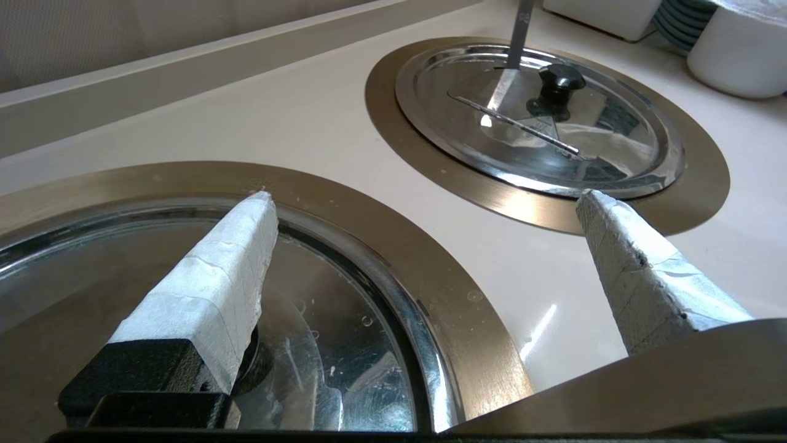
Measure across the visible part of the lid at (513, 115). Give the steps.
Physical span ≈ 24.1 cm
Edges: (396, 90), (682, 152)
Span in the image = √((682 - 396)² + (152 - 90)²) = 293 px
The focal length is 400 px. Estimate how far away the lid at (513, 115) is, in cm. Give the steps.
Depth = focal length × physical span / span in the image = 400 × 24.1 / 293 = 32.9 cm
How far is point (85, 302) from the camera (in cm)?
17.4
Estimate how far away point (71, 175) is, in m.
0.228
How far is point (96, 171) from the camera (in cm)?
23.4
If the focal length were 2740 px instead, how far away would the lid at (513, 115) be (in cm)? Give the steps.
Depth = focal length × physical span / span in the image = 2740 × 24.1 / 293 = 225.4 cm
